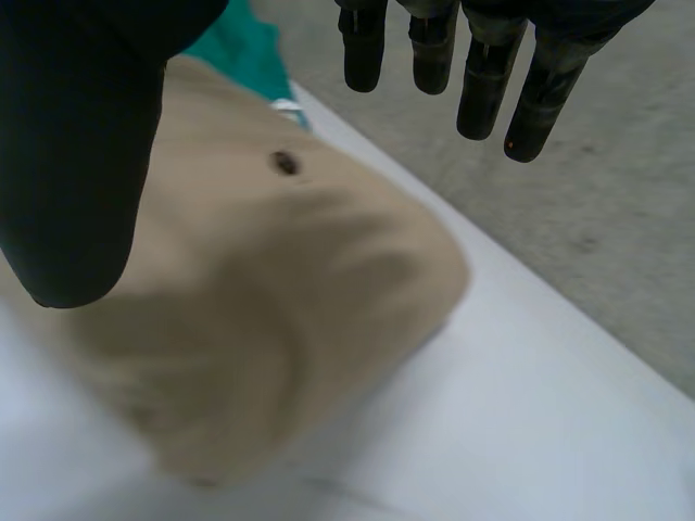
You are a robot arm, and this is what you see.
Between the surface at (59, 469) and the surface at (265, 224), the nearer to the camera turns out to be the surface at (59, 469).
Straight-line distance, the surface at (483, 504) to the surface at (59, 469): 174 millimeters.
The picture puts the surface at (653, 175) at a depth of 510 millimeters.
The camera sees the surface at (692, 122) at a depth of 485 millimeters.
The vector from the surface at (54, 60) to the surface at (692, 122) has a length of 625 millimeters.
distance from the surface at (653, 175) to the surface at (265, 224) is roughly 528 millimeters
The surface at (483, 504) is at a depth of 198 millimeters.
